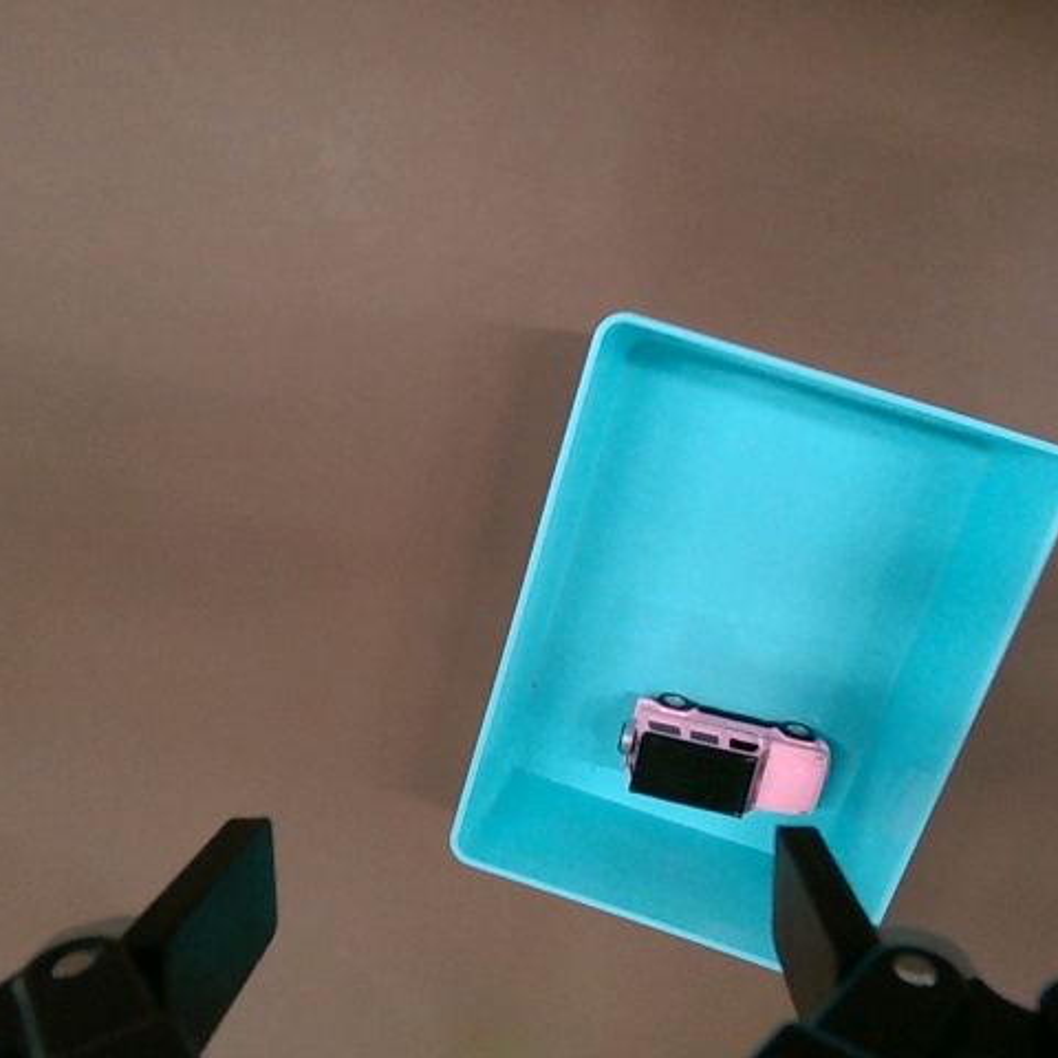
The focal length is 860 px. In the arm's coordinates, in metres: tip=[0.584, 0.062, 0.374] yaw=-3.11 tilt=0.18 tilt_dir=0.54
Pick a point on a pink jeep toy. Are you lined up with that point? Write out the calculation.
Pink jeep toy: pixel (697, 754)
Spot straight below the gripper: (655, 511)
Error right in the image ≈ 0.028 m
Error up in the image ≈ -0.132 m
Image right, in the arm's axes = (cos(yaw), sin(yaw)) = (cos(-3.11), sin(-3.11)) = (-1.000, -0.032)
Image up, in the arm's axes = (-sin(yaw), cos(yaw)) = (0.032, -1.000)
Move = error right × image right + error up × image up = 0.028 × (-1.000, -0.032) + (-0.132) × (0.032, -1.000) = (-0.032, 0.131) m
Goal = tip + move = (0.584, 0.062) + (-0.032, 0.131) = (0.552, 0.193) m
Length of the move = √((-0.032)² + 0.131²) = 0.135 m
Lined up (within 0.02 m)? 0.135 ≥ 0.02, so no
